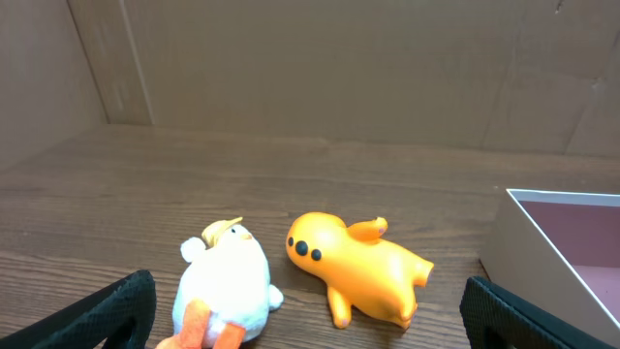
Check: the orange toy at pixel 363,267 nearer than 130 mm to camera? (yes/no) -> no
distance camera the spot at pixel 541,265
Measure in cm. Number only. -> 24.2
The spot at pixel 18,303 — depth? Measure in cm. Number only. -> 28.8
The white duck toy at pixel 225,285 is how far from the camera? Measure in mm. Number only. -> 230
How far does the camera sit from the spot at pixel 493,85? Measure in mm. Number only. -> 534
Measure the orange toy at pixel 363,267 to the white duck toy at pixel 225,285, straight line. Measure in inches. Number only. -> 4.4
